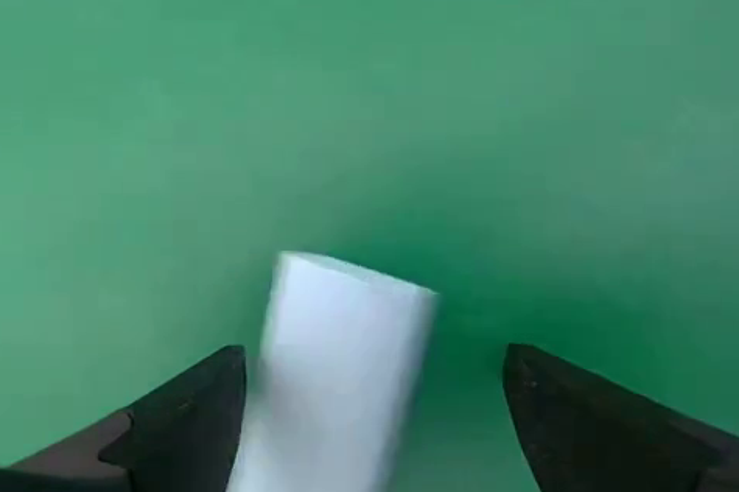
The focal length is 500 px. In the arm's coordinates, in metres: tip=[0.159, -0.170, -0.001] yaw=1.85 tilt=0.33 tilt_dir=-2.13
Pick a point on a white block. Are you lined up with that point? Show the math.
White block: at (338, 377)
Going straight down, the gripper lands at: (373, 364)
Error right in the picture ≈ -0.005 m
Error up in the picture ≈ 0.000 m
Picture right, in the arm's axes = (cos(yaw), sin(yaw)) = (cos(1.85), sin(1.85)) = (-0.276, 0.961)
Picture up, in the arm's axes = (-sin(yaw), cos(yaw)) = (-0.961, -0.276)
Move = error right × picture right + error up × picture up = -0.005 × (-0.276, 0.961) + 0.000 × (-0.961, -0.276) = (0.001, -0.005) m
New position = tip + move = (0.159, -0.170) + (0.001, -0.005) = (0.160, -0.175) m
Distance to move = √(0.001² + (-0.005)²) = 0.005 m
Lined up (within 0.02 m)? 0.005 < 0.02, so yes
